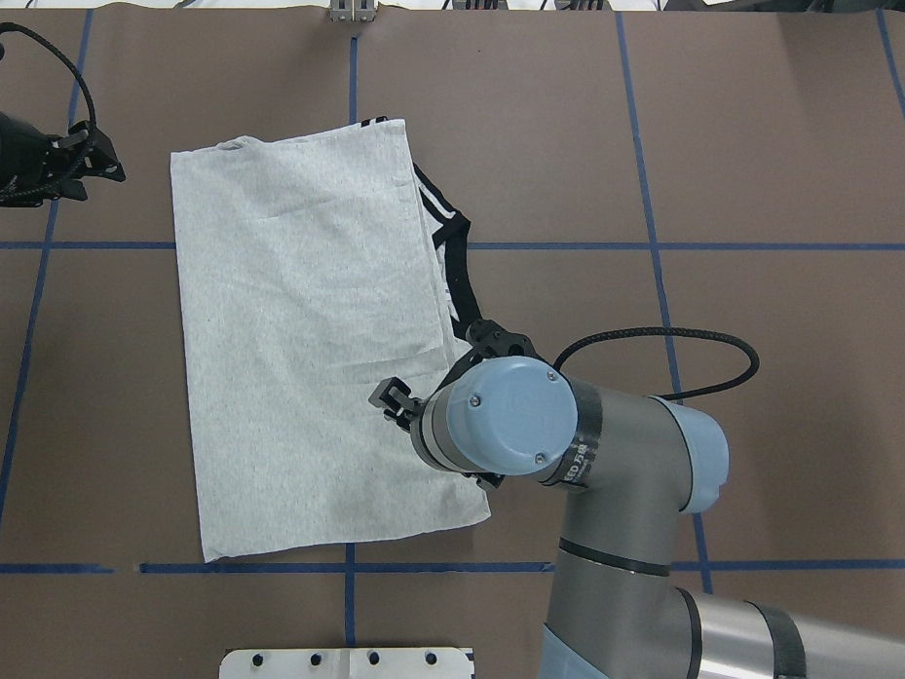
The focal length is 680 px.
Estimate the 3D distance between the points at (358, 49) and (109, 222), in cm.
44.3
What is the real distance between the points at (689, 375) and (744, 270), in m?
0.17
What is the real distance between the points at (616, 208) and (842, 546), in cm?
48.2
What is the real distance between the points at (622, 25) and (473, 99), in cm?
27.4
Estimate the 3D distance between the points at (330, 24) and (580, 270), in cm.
52.3
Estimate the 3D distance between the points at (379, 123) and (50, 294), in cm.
48.6
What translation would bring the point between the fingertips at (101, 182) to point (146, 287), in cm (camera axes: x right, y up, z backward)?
0.6, -10.7, -13.2
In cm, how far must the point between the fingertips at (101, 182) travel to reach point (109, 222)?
17.0
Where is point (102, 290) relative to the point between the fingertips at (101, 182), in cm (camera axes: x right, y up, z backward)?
-4.9, -11.1, -12.7
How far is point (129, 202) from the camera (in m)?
0.92
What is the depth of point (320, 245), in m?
0.89
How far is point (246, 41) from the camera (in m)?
1.02
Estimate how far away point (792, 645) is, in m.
0.45
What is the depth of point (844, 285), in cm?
88.9
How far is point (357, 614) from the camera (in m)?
0.74
